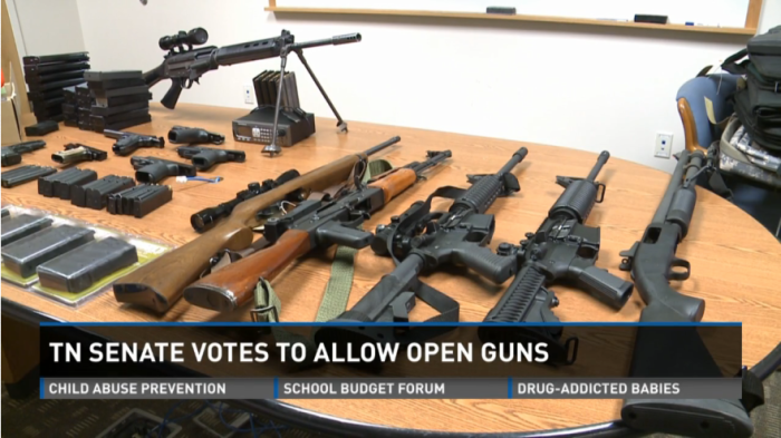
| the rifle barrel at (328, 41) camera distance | 344 cm. |
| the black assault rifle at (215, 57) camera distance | 379 cm. |
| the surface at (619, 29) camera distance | 450 cm. |
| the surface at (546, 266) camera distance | 211 cm. |
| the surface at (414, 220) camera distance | 239 cm. |
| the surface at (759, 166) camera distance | 345 cm. |
